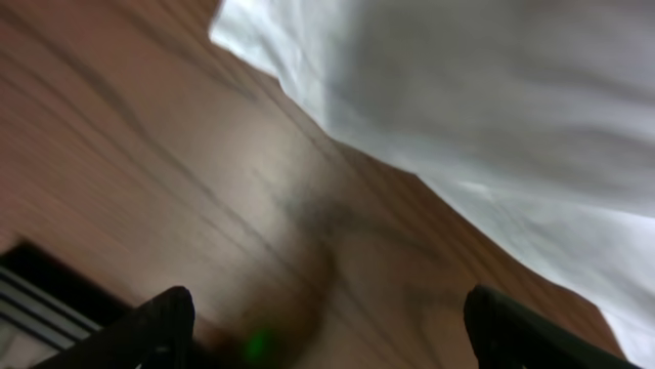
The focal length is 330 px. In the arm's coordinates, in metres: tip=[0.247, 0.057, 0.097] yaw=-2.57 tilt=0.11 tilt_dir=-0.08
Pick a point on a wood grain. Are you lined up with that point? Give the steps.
Wood grain: pixel (178, 183)
Where the gripper would land: (345, 174)
Offset right in the picture: about -0.105 m
Offset up in the picture: about -0.012 m
Picture right, in the arm's axes = (cos(yaw), sin(yaw)) = (cos(-2.57), sin(-2.57)) = (-0.841, -0.541)
Picture up, in the arm's axes = (-sin(yaw), cos(yaw)) = (0.541, -0.841)
Move = offset right * picture right + offset up * picture up = -0.105 * (-0.841, -0.541) + (-0.012) * (0.541, -0.841) = (0.082, 0.067) m
New position = tip + move = (0.247, 0.057) + (0.082, 0.067) = (0.329, 0.124) m
Distance to move = sqrt(0.082^2 + 0.067^2) = 0.106 m
Lined up (within 0.02 m)? 0.106 >= 0.02, so no
